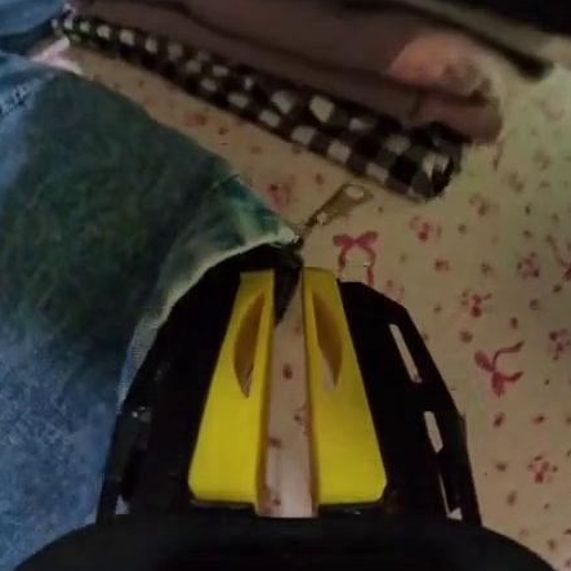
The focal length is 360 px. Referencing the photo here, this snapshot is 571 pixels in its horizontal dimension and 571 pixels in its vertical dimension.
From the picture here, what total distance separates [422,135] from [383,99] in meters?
0.035

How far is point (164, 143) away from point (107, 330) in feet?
0.348

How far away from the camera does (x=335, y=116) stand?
0.662 ft

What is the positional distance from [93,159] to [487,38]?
231 millimetres

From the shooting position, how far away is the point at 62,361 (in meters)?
0.168

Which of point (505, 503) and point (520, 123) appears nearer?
point (505, 503)

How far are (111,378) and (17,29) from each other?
1.250 feet

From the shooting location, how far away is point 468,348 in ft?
0.604

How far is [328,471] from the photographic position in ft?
0.208

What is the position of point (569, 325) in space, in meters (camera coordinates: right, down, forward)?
(0.177, 0.026, 0.184)

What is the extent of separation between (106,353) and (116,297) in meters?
0.030

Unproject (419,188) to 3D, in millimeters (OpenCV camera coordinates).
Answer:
(80, -57, 201)

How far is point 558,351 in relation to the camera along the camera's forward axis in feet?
0.590

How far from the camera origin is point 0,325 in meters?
0.178

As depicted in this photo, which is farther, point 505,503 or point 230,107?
point 230,107

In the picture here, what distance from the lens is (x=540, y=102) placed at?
0.240 meters

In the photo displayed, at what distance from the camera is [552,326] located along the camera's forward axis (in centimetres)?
18.5

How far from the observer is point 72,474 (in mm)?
157

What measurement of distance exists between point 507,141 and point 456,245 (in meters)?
0.107

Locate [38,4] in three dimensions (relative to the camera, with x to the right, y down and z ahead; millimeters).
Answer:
(-284, -319, 278)
